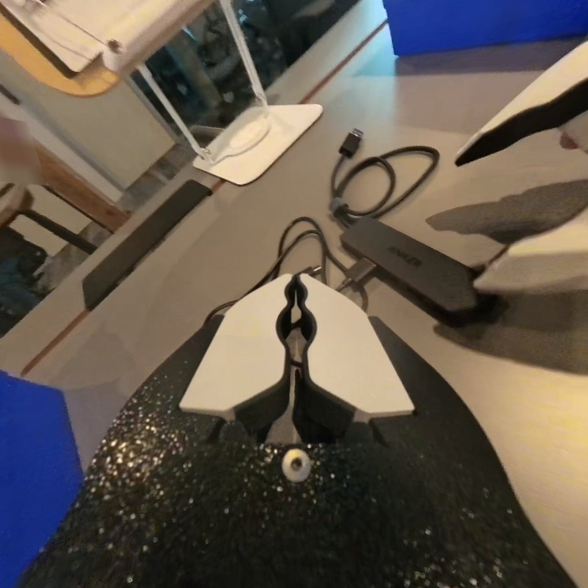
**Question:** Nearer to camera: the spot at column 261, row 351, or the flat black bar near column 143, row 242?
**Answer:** the spot at column 261, row 351

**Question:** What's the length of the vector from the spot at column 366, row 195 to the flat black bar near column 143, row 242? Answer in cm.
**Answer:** 34.8cm

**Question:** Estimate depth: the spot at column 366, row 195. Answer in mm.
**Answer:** 230mm

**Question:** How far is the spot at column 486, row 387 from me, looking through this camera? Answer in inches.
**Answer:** 4.9in

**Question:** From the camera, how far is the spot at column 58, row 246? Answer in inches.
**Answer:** 118.9in

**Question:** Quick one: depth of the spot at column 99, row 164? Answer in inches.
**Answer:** 113.5in

